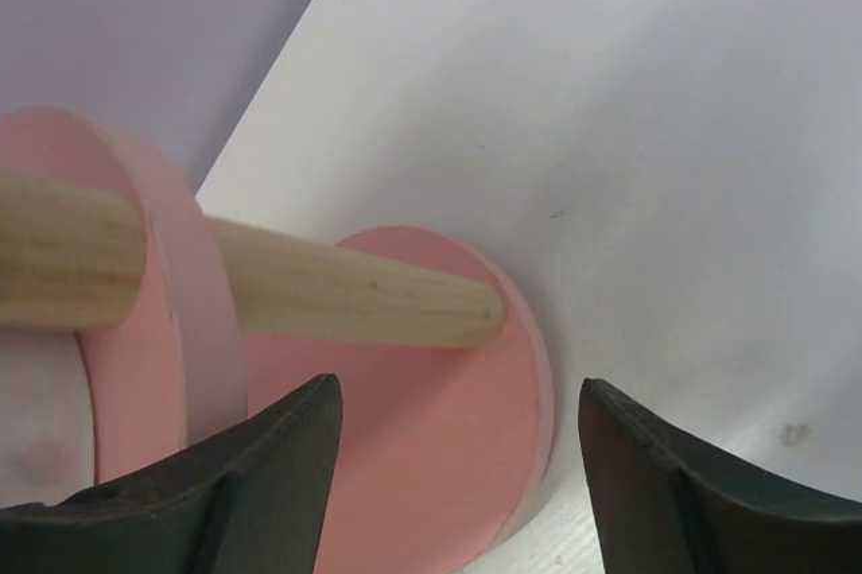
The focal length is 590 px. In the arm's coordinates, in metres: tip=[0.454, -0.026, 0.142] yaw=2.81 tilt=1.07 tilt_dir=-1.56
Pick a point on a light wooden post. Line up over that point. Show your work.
Light wooden post: at (23, 244)
Going straight down, the gripper lands at: (617, 383)
Gap right in the image ~ -0.042 m
Gap up in the image ~ 0.027 m
Image right, in the arm's axes = (cos(yaw), sin(yaw)) = (cos(2.81), sin(2.81)) = (-0.946, 0.326)
Image up, in the arm's axes = (-sin(yaw), cos(yaw)) = (-0.326, -0.946)
Move = gap right * image right + gap up * image up = -0.042 * (-0.946, 0.326) + 0.027 * (-0.326, -0.946) = (0.031, -0.039) m
Target = tip + move = (0.454, -0.026) + (0.031, -0.039) = (0.485, -0.065) m
Distance to move = sqrt(0.031**2 + (-0.039)**2) = 0.050 m
Lined up before the move (within 0.02 m)? 0.050 >= 0.02, so no
